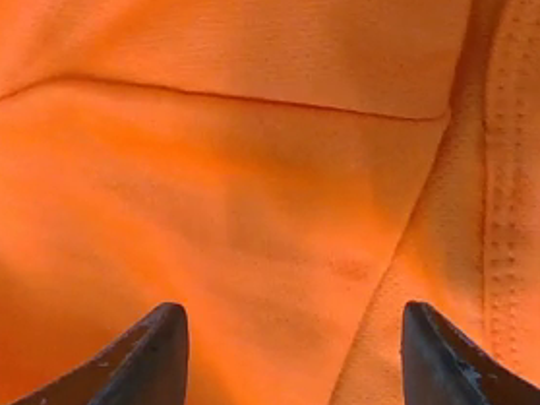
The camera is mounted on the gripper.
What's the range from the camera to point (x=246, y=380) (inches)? 7.3 in
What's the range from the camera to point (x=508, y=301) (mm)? 159 mm
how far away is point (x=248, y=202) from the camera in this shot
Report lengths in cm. 15.9 cm
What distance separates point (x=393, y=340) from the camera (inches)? 6.8 in
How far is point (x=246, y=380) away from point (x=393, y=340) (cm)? 3.8 cm
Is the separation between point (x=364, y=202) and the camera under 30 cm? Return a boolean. true
